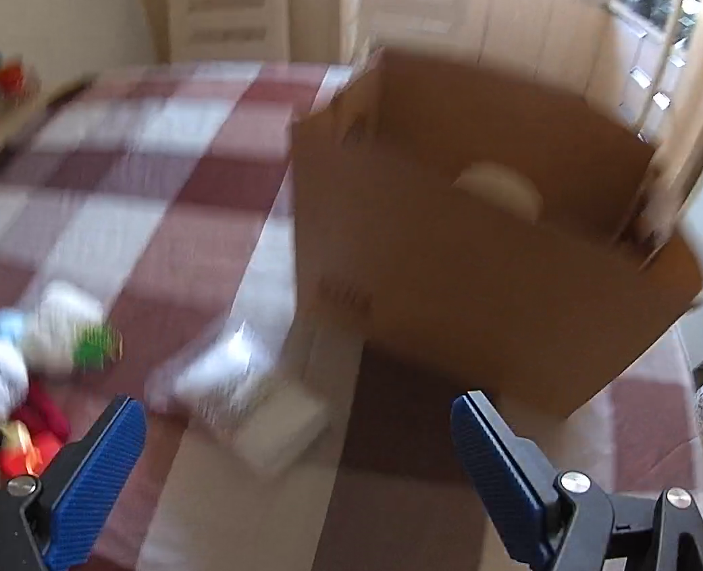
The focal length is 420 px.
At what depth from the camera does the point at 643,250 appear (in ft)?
0.685

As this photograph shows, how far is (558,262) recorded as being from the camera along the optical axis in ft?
0.555

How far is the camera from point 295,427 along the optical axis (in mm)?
227

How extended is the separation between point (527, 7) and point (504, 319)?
250.2 cm

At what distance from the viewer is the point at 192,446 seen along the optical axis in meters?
0.244

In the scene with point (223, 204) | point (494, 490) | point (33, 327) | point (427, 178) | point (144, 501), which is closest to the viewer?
point (494, 490)

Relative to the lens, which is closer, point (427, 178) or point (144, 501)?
point (427, 178)

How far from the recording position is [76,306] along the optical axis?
0.865 ft

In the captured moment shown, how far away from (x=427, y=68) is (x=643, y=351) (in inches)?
9.21

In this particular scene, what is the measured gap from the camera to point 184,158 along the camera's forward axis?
42.8 centimetres

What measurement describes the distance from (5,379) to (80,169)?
0.311 m

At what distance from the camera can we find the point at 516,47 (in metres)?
2.088

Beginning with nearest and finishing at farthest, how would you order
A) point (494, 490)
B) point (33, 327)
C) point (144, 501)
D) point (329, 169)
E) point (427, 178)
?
point (494, 490), point (427, 178), point (329, 169), point (144, 501), point (33, 327)

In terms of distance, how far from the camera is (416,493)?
238 millimetres

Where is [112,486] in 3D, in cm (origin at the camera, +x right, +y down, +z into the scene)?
(-5.9, 5.2, 8.4)

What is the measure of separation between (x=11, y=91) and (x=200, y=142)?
48.6 cm

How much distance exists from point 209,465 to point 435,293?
176 millimetres

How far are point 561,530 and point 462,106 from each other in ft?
0.941

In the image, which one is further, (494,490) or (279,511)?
(279,511)

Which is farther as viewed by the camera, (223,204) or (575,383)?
(223,204)

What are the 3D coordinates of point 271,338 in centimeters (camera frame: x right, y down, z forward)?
(-5.8, 3.9, 29.9)

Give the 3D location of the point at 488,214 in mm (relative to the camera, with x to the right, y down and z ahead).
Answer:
(59, -30, 169)

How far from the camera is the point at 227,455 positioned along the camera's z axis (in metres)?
0.244
